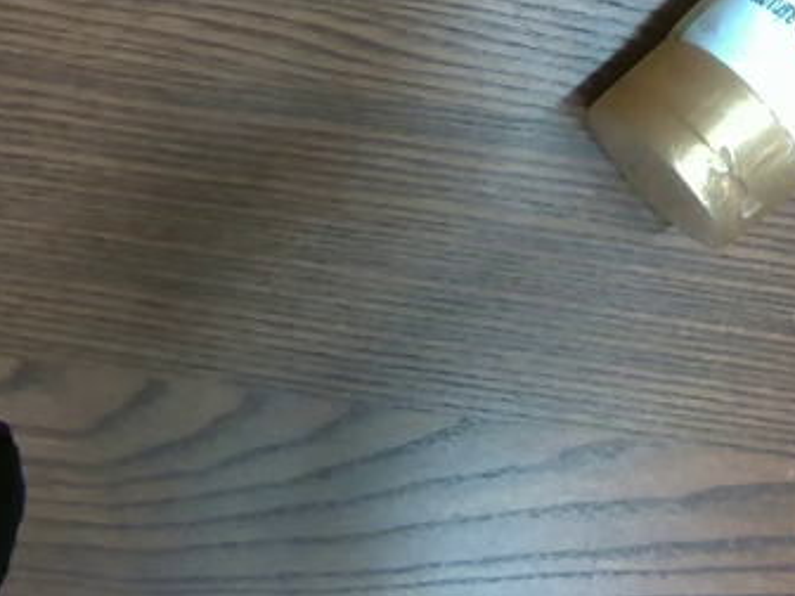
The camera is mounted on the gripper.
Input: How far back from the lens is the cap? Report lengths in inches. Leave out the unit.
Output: 6.6
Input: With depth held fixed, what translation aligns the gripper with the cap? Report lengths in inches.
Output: right 2.5 / up 0.4
